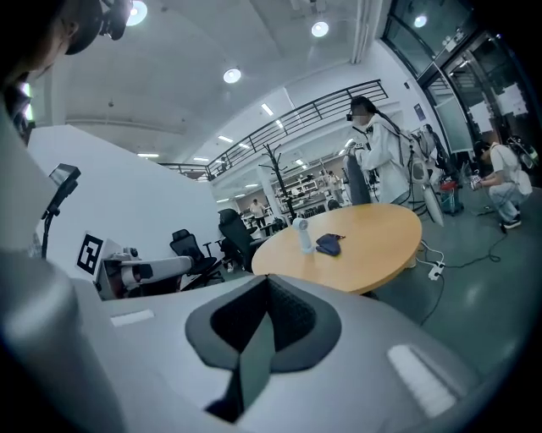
Prompt: Depth to pixel column 303, row 233, please. Round it.
Response: roughly 2 feet

Prompt: From where this photo was taken, how far away is pixel column 185, row 167? Round it.
Response: roughly 14 feet

Prompt: What is the direct line distance between pixel column 185, row 167 and pixel column 371, row 226? Round it.
Response: roughly 19 feet

Prompt: Of pixel column 252, row 251 and pixel column 265, row 157, which lies nearer to the camera?
Response: pixel column 252, row 251

